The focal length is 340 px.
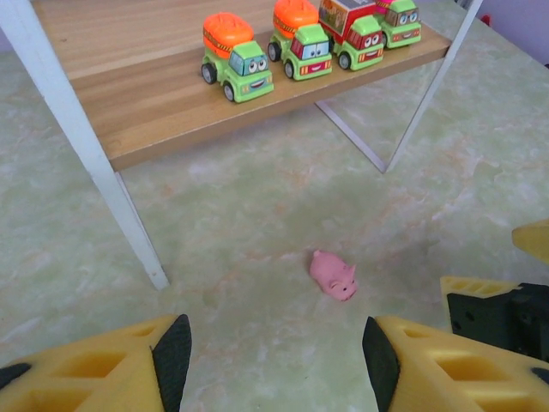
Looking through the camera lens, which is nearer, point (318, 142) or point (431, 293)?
point (431, 293)

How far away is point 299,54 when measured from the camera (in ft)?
0.707

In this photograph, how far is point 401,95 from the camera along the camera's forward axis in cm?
50.0

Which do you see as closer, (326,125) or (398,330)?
(398,330)

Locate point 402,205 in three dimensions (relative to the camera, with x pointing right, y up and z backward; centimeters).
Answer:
(14.5, 0.0, -38.1)

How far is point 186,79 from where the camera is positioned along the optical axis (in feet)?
0.732

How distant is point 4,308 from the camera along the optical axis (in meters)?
0.283

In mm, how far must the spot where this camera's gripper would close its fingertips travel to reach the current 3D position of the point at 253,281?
225

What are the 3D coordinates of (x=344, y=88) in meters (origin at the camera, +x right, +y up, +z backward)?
(0.050, 0.084, -0.243)

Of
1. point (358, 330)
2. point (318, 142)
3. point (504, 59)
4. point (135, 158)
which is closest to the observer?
point (135, 158)

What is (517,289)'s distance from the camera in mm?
175

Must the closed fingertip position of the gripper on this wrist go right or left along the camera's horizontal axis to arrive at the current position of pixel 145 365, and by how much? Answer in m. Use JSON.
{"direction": "left", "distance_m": 0.026}

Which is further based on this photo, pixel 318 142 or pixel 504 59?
pixel 504 59

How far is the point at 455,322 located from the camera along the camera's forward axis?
8.13 inches

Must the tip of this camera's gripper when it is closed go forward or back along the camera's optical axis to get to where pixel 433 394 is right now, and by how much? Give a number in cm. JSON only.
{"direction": "back", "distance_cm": 3.8}

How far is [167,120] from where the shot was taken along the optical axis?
7.83 inches

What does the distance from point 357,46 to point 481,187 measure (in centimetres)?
27.9

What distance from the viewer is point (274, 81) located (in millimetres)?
227

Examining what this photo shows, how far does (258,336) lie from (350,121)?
1.003ft

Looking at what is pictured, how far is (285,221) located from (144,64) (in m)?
0.197

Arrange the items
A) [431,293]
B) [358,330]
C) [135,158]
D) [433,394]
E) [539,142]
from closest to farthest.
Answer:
[433,394], [135,158], [358,330], [431,293], [539,142]

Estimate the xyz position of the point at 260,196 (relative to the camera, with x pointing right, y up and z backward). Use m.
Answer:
(-0.016, 0.011, -0.373)

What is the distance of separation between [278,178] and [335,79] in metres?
0.169

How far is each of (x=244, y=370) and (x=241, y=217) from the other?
147 mm

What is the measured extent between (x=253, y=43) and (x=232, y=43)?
0.013 m

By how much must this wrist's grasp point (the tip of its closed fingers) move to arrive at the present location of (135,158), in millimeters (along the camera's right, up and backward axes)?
(-79, 56, -92)

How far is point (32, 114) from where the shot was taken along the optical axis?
41.8cm
